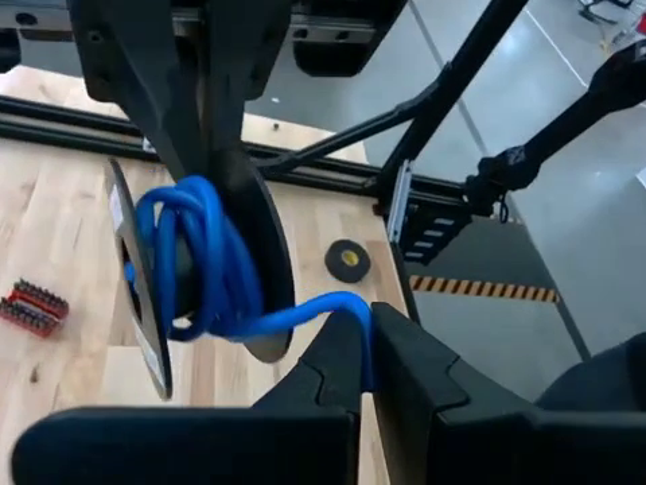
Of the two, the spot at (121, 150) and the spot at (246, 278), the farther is the spot at (121, 150).
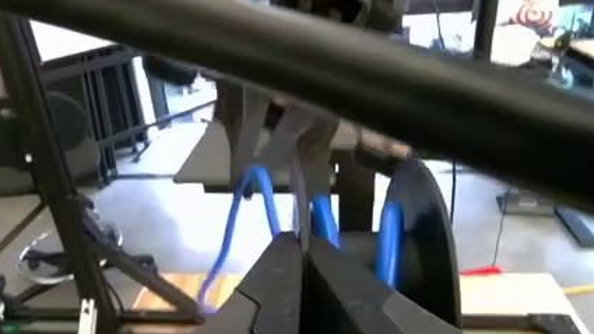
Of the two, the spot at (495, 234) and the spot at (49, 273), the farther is the spot at (495, 234).
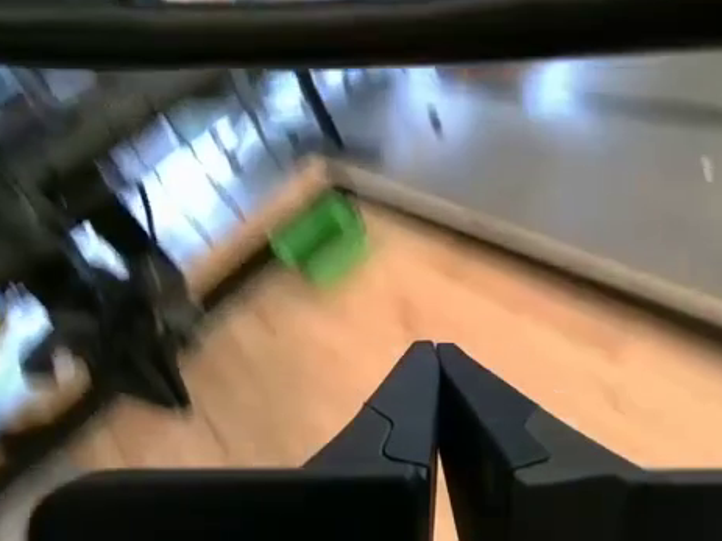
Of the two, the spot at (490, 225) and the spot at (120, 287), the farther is the spot at (490, 225).
